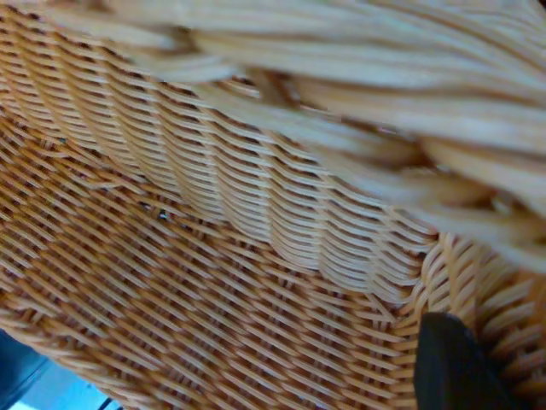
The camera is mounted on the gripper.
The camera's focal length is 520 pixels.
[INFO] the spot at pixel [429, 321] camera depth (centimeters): 11.4
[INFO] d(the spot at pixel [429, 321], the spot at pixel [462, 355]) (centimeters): 1.2
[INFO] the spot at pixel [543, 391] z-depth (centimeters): 10.1
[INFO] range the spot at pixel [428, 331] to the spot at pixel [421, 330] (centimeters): 0.3
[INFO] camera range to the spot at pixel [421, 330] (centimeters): 11.4
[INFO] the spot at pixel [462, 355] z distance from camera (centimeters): 10.3
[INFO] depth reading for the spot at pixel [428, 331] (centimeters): 11.1
